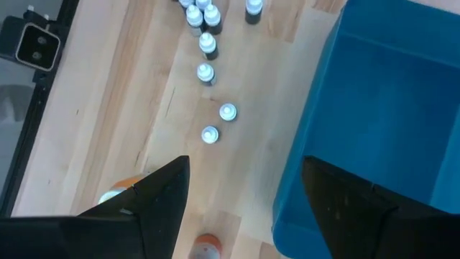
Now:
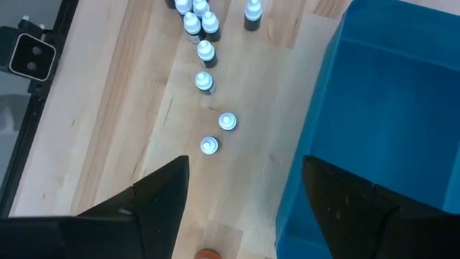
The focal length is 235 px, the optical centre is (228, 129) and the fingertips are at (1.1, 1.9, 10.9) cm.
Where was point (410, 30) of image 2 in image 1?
[408, 26]
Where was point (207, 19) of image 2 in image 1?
[209, 11]
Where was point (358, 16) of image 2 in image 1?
[357, 11]
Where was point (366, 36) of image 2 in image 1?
[364, 31]
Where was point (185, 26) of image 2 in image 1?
[188, 18]
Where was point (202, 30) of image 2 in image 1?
[204, 23]
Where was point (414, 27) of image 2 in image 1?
[412, 24]
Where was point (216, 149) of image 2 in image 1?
[216, 138]
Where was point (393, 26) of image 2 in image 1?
[391, 22]
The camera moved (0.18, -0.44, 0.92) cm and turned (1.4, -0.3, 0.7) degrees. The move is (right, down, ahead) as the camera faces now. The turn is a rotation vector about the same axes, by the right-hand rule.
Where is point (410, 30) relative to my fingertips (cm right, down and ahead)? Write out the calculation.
Same point in image 1: (408, 26)
Lens distortion: small
Without the rotation = (408, 26) rotated by (-1.4, 0.3, -0.7) degrees = (407, 30)
Parallax in x = 407 - 410 = -3 px, too small to triangulate
Estimated depth ≈ 22.9 cm
Right of the camera ≈ 18.0 cm
Down from the camera ≈ -9.7 cm
From the fingertips = (right, down, depth) - fingertips = (18.0, -9.7, 22.9) - (1.1, 1.9, 10.9) = (16.9, -11.6, 12.0) cm
If I closed now, would that point be between the fingertips? no
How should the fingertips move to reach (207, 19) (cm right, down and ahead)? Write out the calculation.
Same point in image 1: (209, 11)
Lens distortion: small
Without the rotation = (209, 11) rotated by (-1.4, 0.3, -0.7) degrees = (209, 18)
Parallax in x = 209 - 207 = 2 px, too small to triangulate
Estimated depth ≈ 24.1 cm
Right of the camera = (x - centre x) · depth / focal length = (207 - 228) · 24.1 / 235 = -2.2 cm
Down from the camera = (y - centre y) · depth / focal length = (19 - 129) · 24.1 / 235 = -11.3 cm
From the fingertips = (right, down, depth) - fingertips = (-2.2, -11.3, 24.1) - (1.1, 1.9, 10.9) = (-3.3, -13.2, 13.2) cm
If I closed now, would that point be between the fingertips? no
